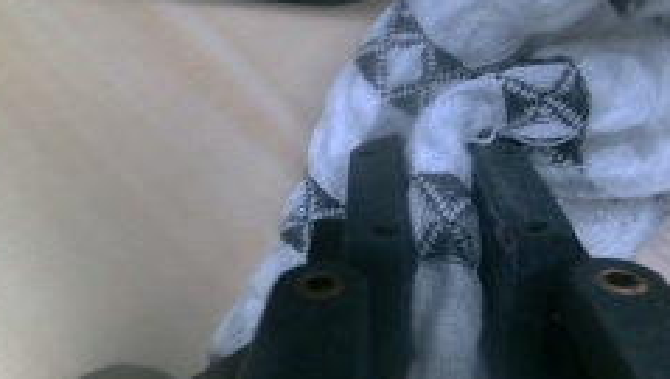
1. Distance of the cloth at column 626, row 26 from the lens, in centimeters? Leave out the unit.
9
2. When you look at this picture and think about how far things are from the camera, which would you say is nearer, pixel column 646, row 335 or pixel column 200, row 355?
pixel column 646, row 335
3. Could you check which is nearer to the camera, pixel column 520, row 9 or pixel column 228, row 57?
pixel column 520, row 9
4. I'd like to know the distance between the cloth at column 626, row 26 and pixel column 646, row 335. Report lengths in centimeters. Leave out the unit.
5
5. Along the viewing direction, how far away is pixel column 520, row 307, in centimeters? Leave out the unit.
8
6. Depth to pixel column 637, row 150, please. Report lengths in centimeters. Leave out the unit.
10
7. What distance separates pixel column 141, row 91 from the camera, in centimeters? Leave out the unit.
13
